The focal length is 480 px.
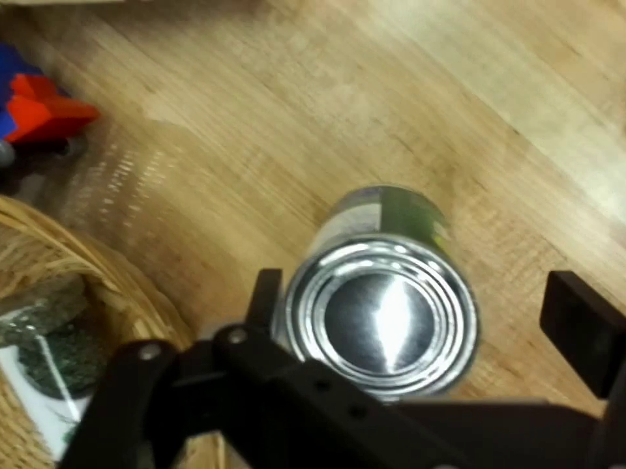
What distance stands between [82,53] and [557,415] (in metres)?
0.24

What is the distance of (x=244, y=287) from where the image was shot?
0.25 metres

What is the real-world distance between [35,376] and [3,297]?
0.212 ft

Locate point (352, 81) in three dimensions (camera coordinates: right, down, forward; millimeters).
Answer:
(17, -67, 209)

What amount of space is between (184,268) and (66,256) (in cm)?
6.3

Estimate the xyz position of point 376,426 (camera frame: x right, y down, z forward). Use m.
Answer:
(0.010, 0.031, 0.078)

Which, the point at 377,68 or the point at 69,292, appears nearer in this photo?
the point at 377,68

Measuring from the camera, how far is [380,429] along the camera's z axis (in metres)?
0.08

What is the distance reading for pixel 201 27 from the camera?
214 millimetres

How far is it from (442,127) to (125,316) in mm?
195

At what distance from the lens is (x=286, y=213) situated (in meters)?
0.23

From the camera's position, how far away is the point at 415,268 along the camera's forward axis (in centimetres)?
14.7

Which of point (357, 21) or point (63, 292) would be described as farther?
point (63, 292)

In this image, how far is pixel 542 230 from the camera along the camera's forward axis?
0.701 ft

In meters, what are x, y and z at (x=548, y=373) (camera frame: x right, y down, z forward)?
(0.118, 0.070, 0.236)

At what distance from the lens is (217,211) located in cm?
24.2

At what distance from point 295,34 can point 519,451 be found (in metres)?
0.18

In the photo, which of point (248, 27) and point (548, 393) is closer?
point (248, 27)

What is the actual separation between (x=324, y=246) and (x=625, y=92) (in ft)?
0.46

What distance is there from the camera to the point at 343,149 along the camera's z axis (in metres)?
0.22

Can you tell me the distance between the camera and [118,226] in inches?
10.07
